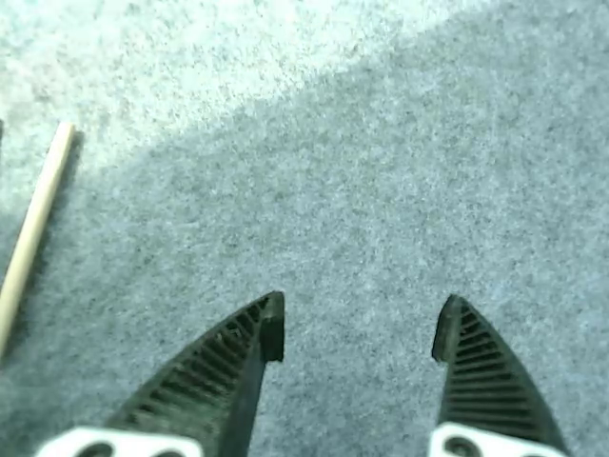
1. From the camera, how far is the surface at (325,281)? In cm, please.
14.8 centimetres
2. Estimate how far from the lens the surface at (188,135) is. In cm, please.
15.2 centimetres
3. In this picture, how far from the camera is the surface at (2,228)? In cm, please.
13.6 centimetres
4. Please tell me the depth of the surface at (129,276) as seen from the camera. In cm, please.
13.9 centimetres
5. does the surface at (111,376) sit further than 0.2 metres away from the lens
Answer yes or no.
No
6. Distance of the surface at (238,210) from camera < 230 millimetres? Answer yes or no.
Yes
